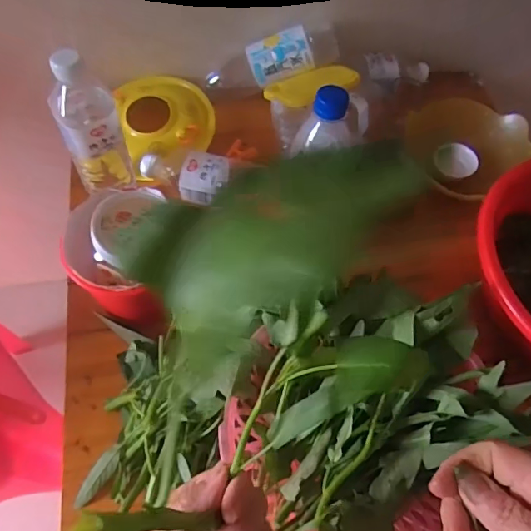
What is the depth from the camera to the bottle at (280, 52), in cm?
68.7
